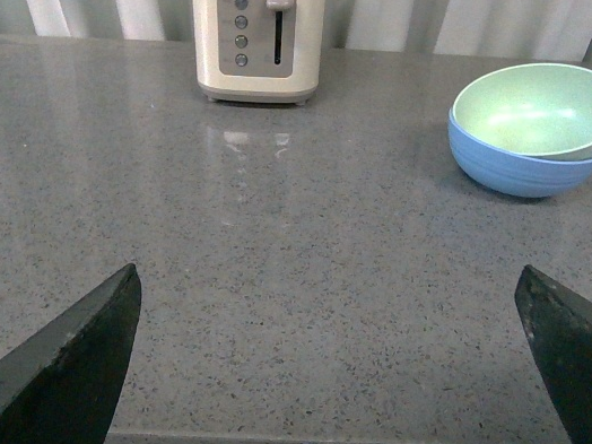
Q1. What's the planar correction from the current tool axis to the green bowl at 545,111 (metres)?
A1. 0.24m right and 0.08m down

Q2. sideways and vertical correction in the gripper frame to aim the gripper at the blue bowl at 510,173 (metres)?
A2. 0.17m right and 0.10m down

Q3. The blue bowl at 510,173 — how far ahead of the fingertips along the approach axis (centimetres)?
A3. About 24cm

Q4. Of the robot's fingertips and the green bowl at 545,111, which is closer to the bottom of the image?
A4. The robot's fingertips

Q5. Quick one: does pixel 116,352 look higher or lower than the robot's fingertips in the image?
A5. Lower

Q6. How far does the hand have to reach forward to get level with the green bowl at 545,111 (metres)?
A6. About 0.33m

